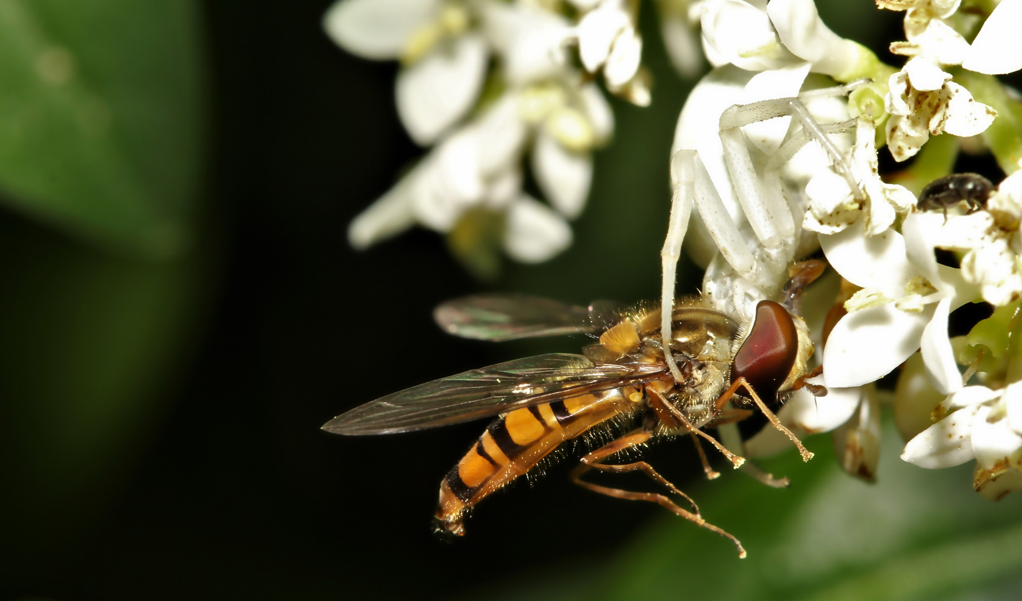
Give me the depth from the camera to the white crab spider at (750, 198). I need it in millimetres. 40 millimetres
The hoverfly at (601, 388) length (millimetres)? 12 millimetres
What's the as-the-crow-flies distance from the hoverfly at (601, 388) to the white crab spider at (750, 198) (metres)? 0.006 metres
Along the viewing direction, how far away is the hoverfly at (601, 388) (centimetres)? 4.2 centimetres
